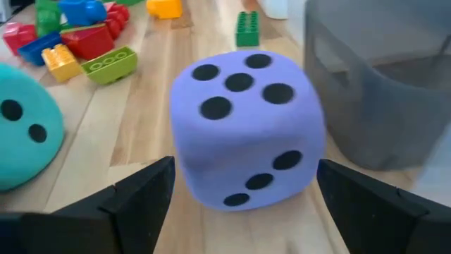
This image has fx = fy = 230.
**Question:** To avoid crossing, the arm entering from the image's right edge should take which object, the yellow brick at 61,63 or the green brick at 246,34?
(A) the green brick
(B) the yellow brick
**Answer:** A

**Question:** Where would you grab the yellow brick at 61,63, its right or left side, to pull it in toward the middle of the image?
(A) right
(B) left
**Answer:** A

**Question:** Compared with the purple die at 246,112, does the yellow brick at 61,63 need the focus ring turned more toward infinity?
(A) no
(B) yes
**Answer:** B

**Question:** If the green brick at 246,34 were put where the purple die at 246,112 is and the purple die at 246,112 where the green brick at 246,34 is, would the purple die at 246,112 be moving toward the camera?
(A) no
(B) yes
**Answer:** A

